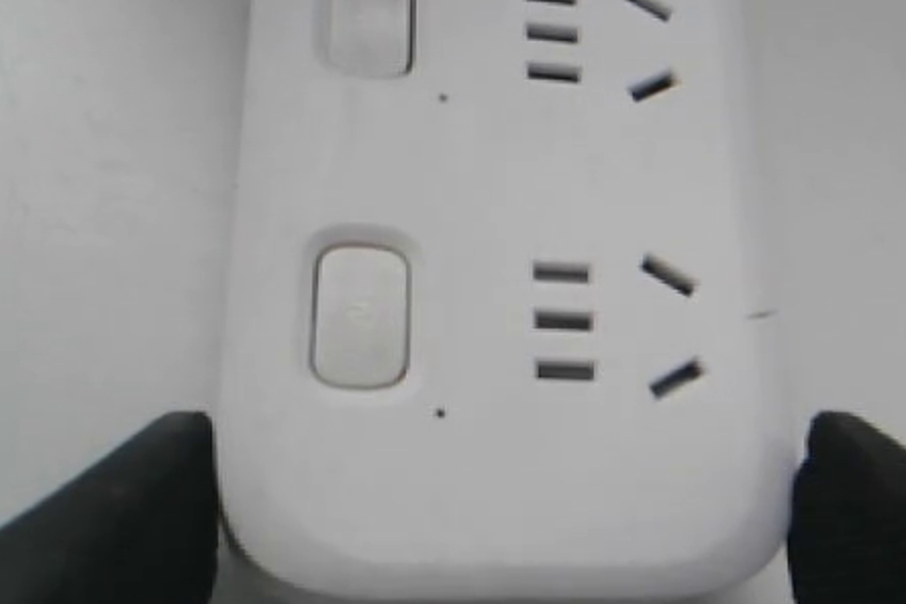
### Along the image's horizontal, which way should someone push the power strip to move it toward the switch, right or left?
left

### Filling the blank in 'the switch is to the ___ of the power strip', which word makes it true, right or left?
left

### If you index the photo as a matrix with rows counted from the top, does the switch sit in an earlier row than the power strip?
yes

